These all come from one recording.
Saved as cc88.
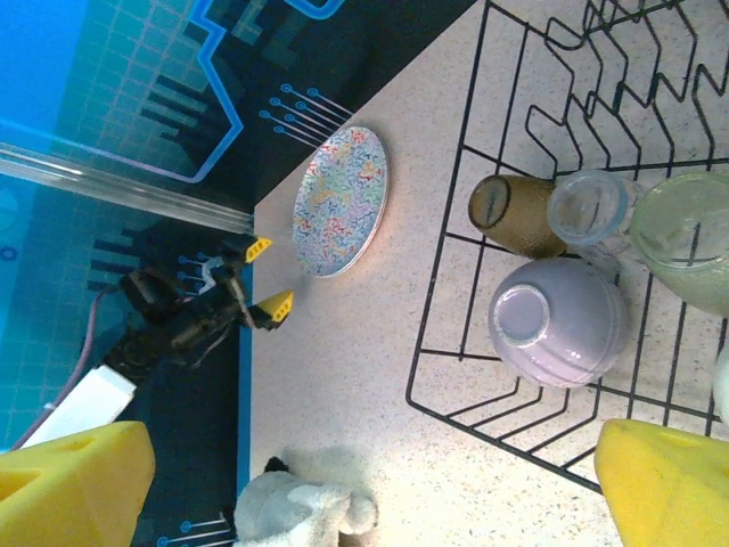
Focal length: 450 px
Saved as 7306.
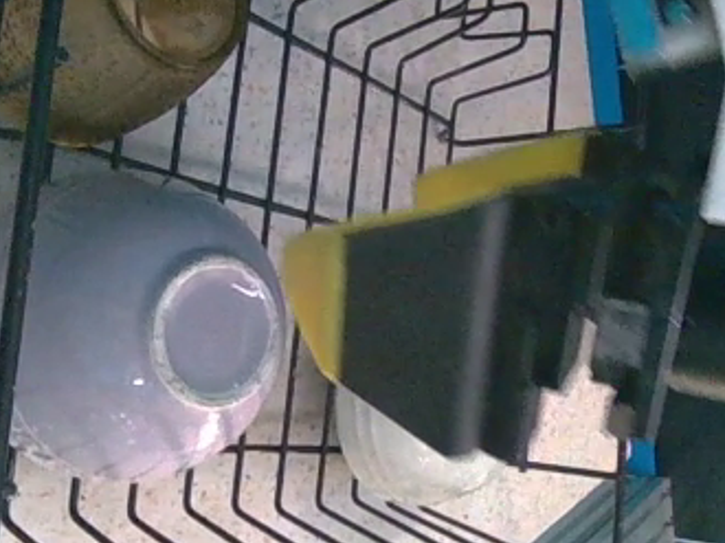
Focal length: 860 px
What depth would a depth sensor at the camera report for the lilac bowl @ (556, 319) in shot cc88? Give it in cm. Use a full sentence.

The lilac bowl @ (556, 319) in shot cc88 is at a depth of 34.0 cm.

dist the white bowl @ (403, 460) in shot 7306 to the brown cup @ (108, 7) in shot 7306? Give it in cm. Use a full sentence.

A straight line from the white bowl @ (403, 460) in shot 7306 to the brown cup @ (108, 7) in shot 7306 would be 23.3 cm long.

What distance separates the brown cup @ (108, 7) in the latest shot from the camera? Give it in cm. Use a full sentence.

The picture puts the brown cup @ (108, 7) in the latest shot at a depth of 25.4 cm.

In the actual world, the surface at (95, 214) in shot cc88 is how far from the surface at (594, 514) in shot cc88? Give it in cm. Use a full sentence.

A straight line from the surface at (95, 214) in shot cc88 to the surface at (594, 514) in shot cc88 would be 94.1 cm long.

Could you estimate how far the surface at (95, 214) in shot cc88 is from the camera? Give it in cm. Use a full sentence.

From the lens, the surface at (95, 214) in shot cc88 is about 87.3 cm away.

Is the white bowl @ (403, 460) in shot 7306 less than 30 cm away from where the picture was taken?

nope

